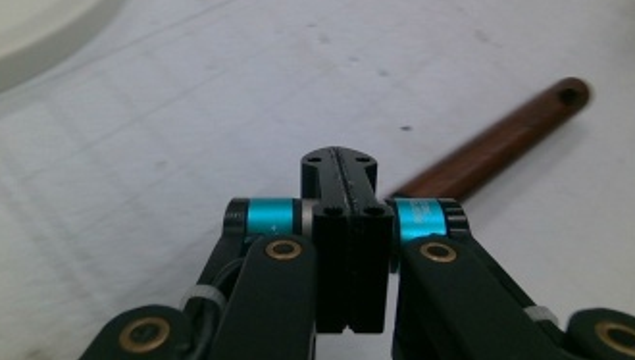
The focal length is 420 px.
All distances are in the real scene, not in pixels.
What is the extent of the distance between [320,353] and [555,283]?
0.313 feet

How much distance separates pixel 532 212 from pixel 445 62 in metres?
0.081

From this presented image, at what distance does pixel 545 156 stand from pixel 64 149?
193 millimetres

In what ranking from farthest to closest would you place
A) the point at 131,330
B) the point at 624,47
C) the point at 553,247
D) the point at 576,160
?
the point at 624,47 > the point at 576,160 > the point at 553,247 > the point at 131,330

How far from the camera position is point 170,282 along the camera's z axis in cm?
11.8

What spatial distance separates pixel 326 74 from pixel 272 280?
0.130 metres

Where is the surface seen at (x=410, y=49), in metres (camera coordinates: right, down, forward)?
(0.045, -0.063, 0.202)

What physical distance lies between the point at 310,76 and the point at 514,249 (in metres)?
0.104

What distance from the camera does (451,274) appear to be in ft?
0.216

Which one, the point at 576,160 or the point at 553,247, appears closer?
the point at 553,247

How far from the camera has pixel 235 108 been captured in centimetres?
15.4

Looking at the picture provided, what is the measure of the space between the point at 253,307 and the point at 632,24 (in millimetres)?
338

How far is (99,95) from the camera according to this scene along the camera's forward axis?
0.459 ft

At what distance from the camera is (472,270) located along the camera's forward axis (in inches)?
2.61

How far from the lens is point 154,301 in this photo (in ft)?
0.376

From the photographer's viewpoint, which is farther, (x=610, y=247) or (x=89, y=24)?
(x=610, y=247)

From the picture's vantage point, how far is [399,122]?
176mm

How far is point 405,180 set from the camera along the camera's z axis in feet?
0.532

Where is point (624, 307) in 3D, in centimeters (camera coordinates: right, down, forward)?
(11.5, 4.8, 16.4)

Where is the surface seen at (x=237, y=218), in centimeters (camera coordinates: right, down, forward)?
(-1.5, 0.7, 8.0)

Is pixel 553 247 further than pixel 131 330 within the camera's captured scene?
Yes

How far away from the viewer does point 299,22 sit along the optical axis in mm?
189

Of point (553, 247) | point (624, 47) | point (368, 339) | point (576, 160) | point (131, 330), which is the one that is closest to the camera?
point (131, 330)
